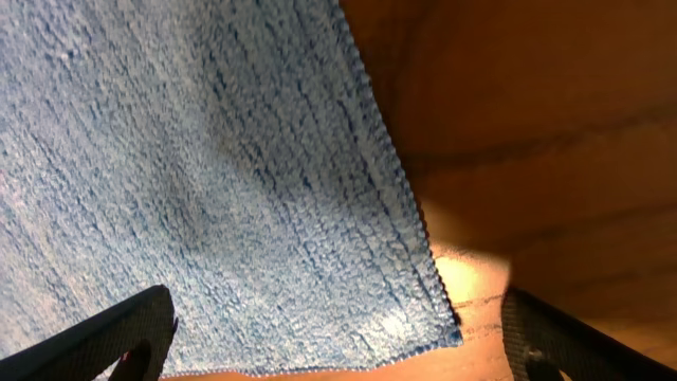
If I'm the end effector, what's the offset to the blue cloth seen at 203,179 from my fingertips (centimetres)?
3.9 to the left, 3.2 up, 2.1 forward

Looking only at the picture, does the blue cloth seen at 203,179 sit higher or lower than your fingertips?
higher

